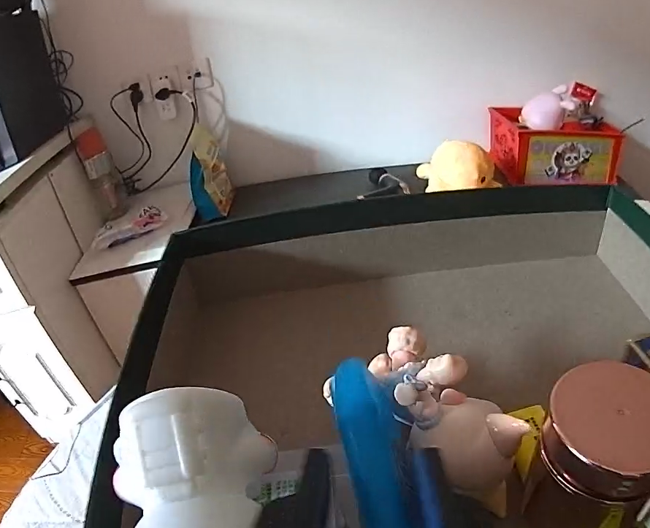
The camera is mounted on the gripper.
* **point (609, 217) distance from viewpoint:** 0.248 metres
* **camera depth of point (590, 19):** 0.966 metres
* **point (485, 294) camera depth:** 0.249 metres
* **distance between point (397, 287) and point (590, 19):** 1.216 metres
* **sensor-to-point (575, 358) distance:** 0.200 metres
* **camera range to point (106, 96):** 1.074 metres
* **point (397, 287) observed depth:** 0.262 metres
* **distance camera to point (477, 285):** 0.257 metres
